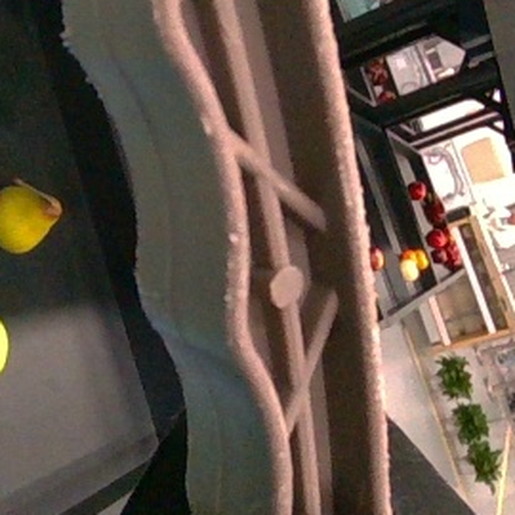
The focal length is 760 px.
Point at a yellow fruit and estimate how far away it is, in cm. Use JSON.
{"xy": [21, 216], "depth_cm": 78.3}
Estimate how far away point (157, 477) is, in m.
0.073
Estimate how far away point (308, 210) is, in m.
0.067
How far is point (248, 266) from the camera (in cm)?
6.6
